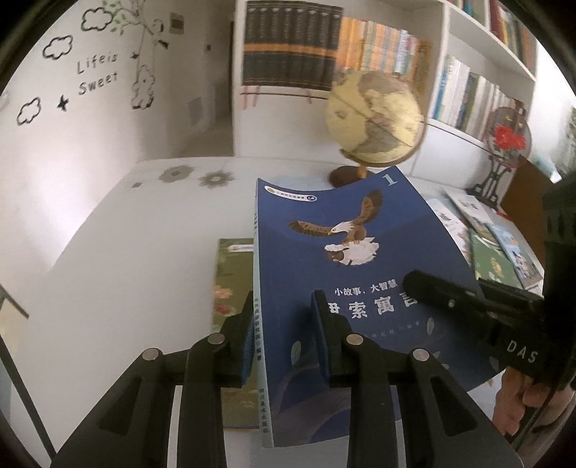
### Work out how far the green book at (232, 288) is from the camera's viewpoint.
roughly 23.5 cm

### Work out how far the table at (119, 245) is from the camera's viewpoint.
roughly 29.9 cm

### Work out how far the spot at pixel (284, 372) is from the camera's viewpoint.
roughly 10.5 cm

